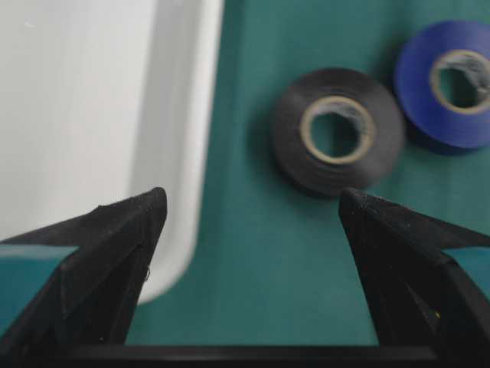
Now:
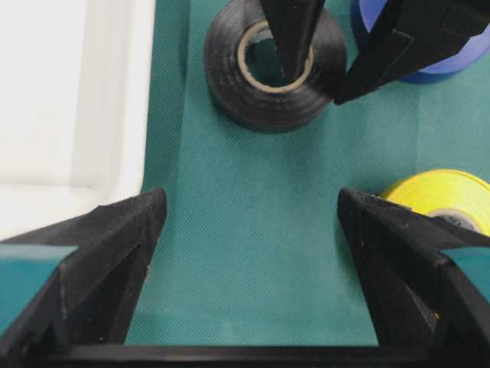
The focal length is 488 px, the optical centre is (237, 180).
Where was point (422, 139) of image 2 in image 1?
[454, 208]
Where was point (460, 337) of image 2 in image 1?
on the gripper
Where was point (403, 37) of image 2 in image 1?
moved
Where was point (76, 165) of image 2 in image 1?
hidden
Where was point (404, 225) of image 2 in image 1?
on the gripper
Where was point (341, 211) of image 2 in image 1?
on the gripper
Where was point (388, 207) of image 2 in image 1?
on the gripper
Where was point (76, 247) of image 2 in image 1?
on the gripper
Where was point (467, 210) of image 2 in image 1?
out of view
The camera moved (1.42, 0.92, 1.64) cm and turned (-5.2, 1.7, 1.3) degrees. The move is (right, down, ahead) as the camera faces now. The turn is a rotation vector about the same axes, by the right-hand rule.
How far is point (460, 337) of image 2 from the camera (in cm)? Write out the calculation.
In image 1: it moves with the camera, so can't triangulate
Depth by eye ~ 8.5 cm
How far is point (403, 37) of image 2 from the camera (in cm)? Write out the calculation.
In image 1: it moved, so can't triangulate
Depth by eye ~ 17.4 cm
